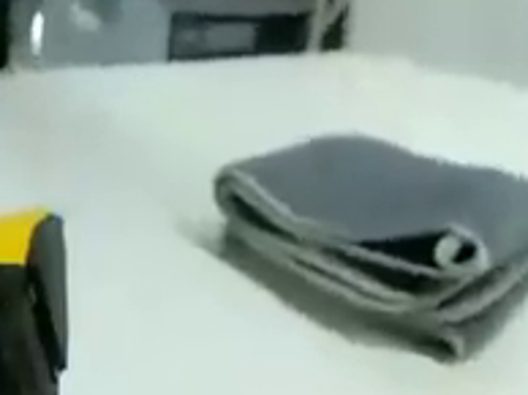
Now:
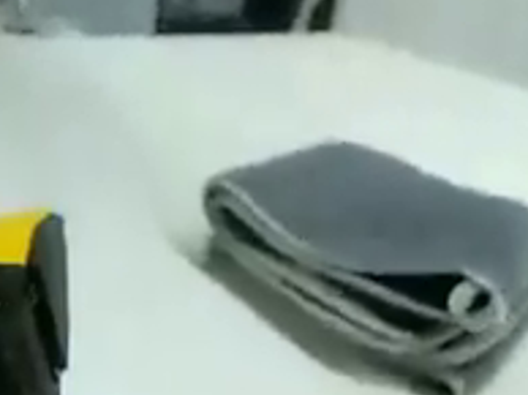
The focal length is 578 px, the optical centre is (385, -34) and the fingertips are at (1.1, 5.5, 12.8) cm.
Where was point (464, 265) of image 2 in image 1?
[451, 222]
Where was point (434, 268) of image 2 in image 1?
[426, 229]
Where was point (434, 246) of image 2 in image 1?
[426, 212]
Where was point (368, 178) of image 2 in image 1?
[365, 159]
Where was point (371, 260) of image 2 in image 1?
[370, 229]
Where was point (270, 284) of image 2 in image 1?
[281, 263]
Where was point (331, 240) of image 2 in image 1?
[333, 214]
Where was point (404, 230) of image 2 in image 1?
[399, 200]
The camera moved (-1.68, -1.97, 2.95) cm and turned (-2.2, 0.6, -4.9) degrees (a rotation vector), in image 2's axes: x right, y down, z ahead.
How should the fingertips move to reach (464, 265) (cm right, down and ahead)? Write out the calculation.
In image 1: (451, 222)
Lens distortion: too large to triangulate
Depth ≈ 25.3 cm
Right of the camera ≈ 3.8 cm
Down from the camera ≈ 14.6 cm
From the fingertips = (right, down, depth) − fingertips = (3.8, 14.6, 25.3) − (1.1, 5.5, 12.8) = (2.7, 9.1, 12.5) cm
Would closing now pinch that exact spot? no
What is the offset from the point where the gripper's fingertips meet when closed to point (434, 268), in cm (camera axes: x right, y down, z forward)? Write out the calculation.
In image 1: (426, 229)
Lens distortion: too large to triangulate
Depth ≈ 25.6 cm
Right of the camera ≈ 2.4 cm
Down from the camera ≈ 14.9 cm
From the fingertips = (right, down, depth) − fingertips = (2.4, 14.9, 25.6) − (1.1, 5.5, 12.8) = (1.3, 9.4, 12.8) cm
Would closing now pinch that exact spot? no
